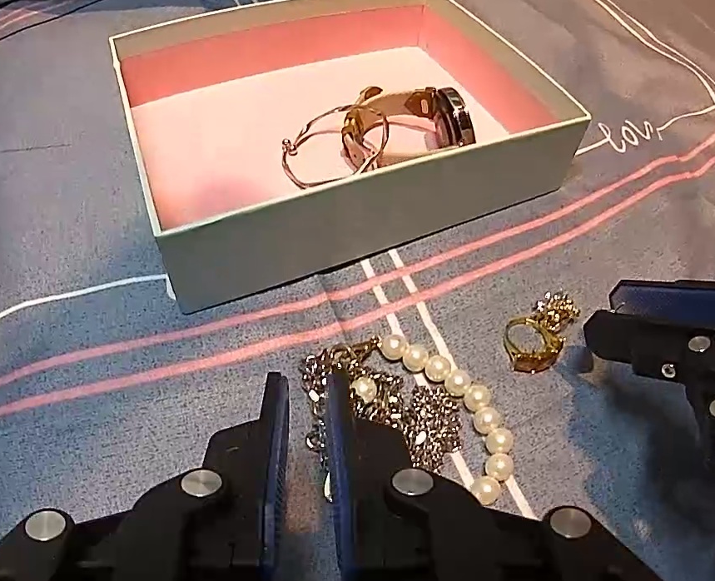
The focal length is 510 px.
**Question:** Roughly how far is the surface at (x=526, y=310) from the surface at (x=494, y=240) in the actual scene?
**Answer:** 3.8 cm

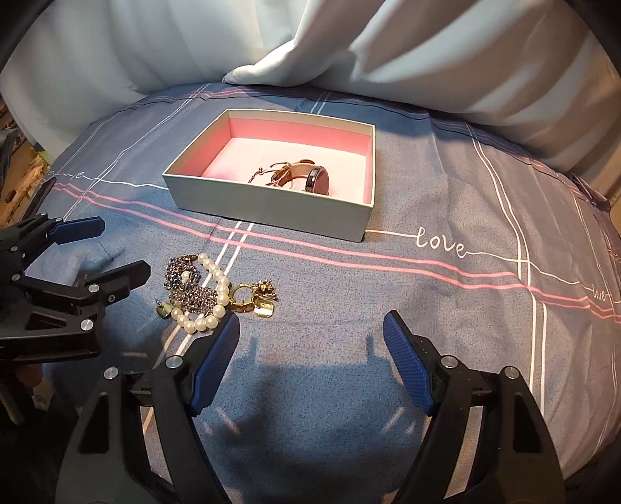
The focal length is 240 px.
**Question:** Roughly how far is the surface at (x=118, y=314) from the surface at (x=320, y=302) in the actual scene?
**Answer:** 17.8 cm

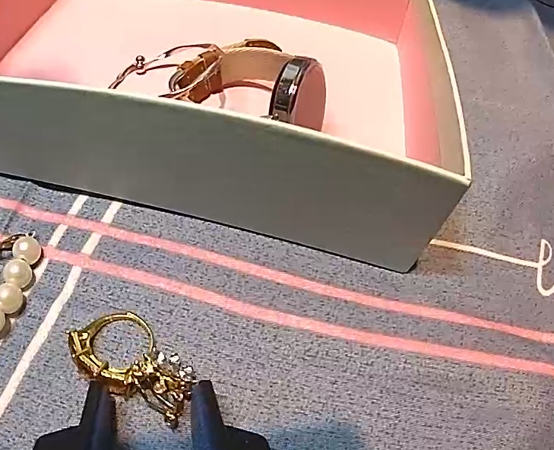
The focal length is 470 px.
**Question:** Roughly how far is the surface at (x=513, y=304) from the surface at (x=229, y=210) in the actual scene?
**Answer:** 10.5 cm

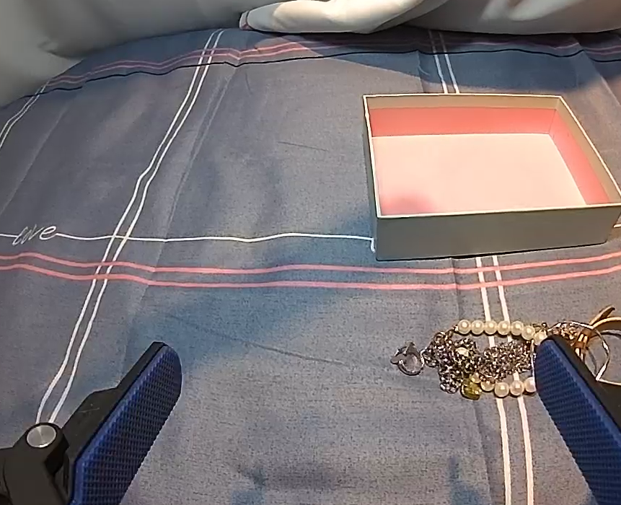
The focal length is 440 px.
**Question:** Roughly how far is the surface at (x=145, y=166) from the surface at (x=472, y=99) in the actual scene?
**Answer:** 33.0 cm

